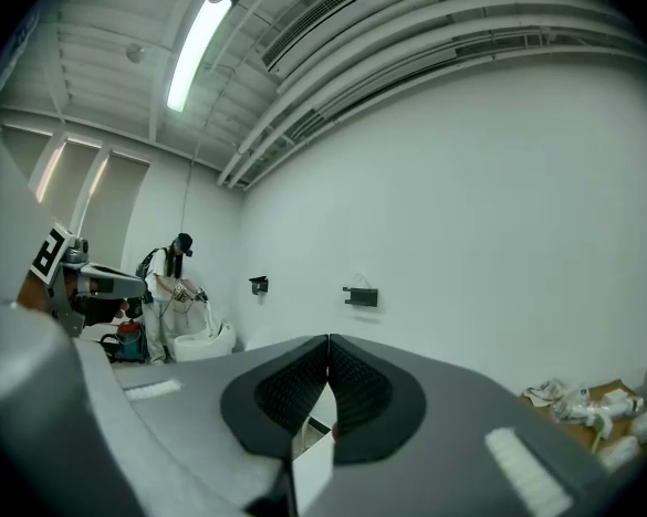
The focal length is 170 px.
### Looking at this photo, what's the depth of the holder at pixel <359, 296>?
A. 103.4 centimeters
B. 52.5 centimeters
A

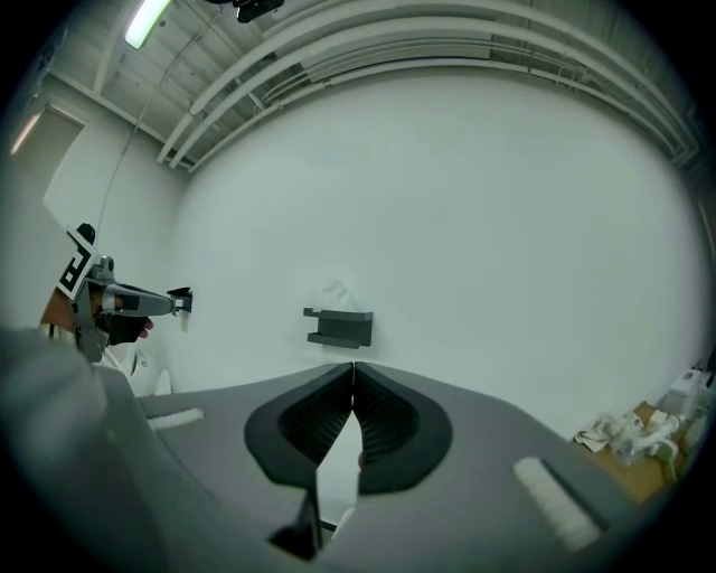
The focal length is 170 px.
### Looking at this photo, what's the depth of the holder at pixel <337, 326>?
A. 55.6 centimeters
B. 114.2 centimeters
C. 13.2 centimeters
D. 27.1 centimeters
A

